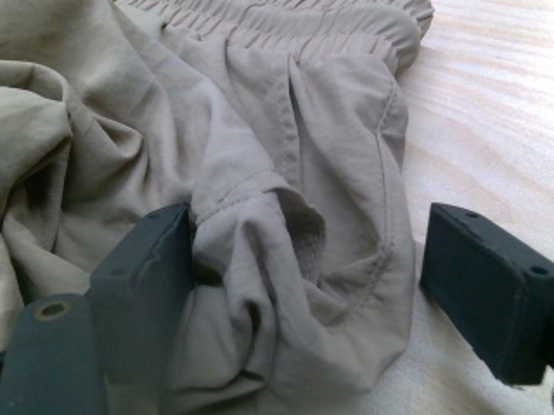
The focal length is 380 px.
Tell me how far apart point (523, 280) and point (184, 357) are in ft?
0.230

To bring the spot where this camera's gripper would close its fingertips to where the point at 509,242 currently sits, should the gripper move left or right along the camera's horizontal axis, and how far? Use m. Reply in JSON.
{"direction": "right", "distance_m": 0.037}

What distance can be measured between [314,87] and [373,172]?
0.107ft

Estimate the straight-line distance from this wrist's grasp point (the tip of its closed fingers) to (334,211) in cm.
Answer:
1.9

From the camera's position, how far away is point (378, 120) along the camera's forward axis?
0.319ft

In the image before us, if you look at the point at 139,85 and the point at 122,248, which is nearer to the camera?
the point at 122,248

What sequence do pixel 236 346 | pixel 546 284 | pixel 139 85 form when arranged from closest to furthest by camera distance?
pixel 546 284 < pixel 236 346 < pixel 139 85

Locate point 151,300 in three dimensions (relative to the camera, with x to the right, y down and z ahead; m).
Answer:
(-0.023, 0.017, 0.070)

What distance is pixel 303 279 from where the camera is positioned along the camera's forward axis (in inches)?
3.52

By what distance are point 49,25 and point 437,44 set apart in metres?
0.147

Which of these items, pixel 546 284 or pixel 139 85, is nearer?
pixel 546 284

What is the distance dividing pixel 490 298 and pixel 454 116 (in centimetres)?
8.9

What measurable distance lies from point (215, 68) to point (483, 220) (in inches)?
3.73

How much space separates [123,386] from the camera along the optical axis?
0.065 m

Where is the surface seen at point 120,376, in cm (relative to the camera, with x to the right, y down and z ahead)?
(-2.7, 2.9, 6.4)

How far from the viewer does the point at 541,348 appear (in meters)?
0.066

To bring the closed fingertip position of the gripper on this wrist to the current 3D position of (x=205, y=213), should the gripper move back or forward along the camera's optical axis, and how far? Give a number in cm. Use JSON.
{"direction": "back", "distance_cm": 2.5}

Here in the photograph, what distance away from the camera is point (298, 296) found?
0.264 feet

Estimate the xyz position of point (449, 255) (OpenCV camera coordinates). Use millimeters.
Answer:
(38, 11, 84)

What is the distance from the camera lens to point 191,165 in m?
0.102

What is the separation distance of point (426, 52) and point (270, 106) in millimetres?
87

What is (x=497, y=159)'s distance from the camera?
0.128m

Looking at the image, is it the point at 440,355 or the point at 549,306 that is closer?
the point at 549,306

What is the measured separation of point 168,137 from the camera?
0.353 ft

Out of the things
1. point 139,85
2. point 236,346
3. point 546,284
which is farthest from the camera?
point 139,85

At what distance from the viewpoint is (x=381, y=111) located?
0.098m

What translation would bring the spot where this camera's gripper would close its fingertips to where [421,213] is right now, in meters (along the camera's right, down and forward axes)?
(0.038, -0.004, 0.009)
